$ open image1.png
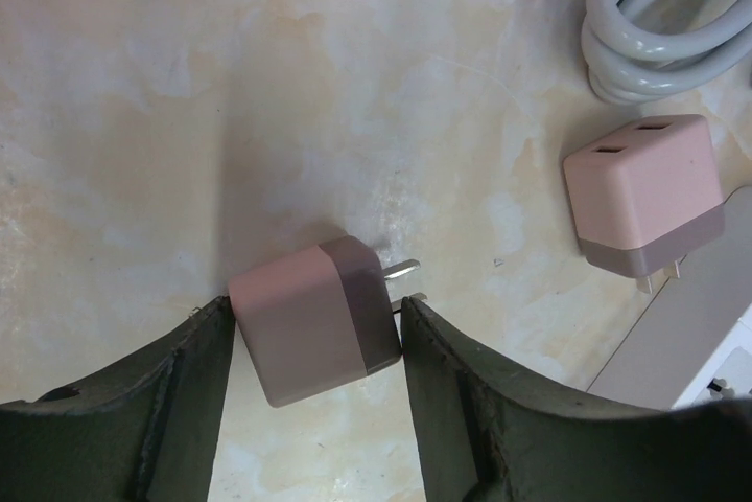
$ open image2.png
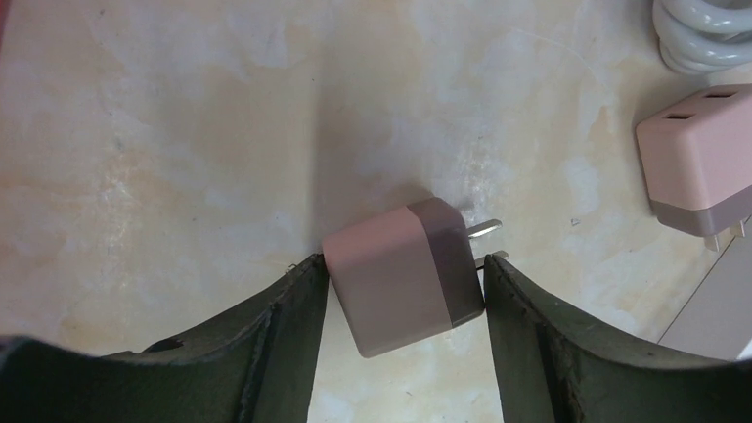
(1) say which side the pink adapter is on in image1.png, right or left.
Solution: right
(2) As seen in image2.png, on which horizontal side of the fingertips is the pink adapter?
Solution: right
